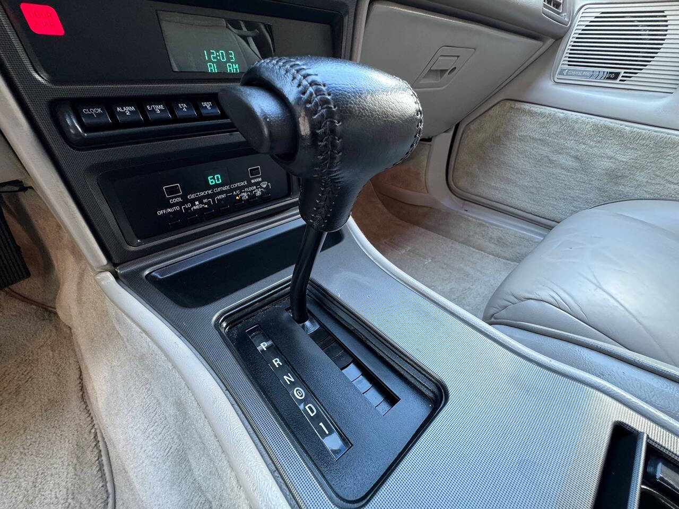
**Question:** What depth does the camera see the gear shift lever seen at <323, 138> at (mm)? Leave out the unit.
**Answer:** 235

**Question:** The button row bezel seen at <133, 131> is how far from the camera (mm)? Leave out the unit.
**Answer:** 349

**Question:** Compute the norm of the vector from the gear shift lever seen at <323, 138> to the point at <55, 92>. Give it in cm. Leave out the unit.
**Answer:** 22.6

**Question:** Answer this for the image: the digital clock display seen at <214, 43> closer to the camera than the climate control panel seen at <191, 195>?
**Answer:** yes

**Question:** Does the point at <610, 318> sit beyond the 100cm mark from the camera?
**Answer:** no

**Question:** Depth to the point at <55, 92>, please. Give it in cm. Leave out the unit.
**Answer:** 30.9

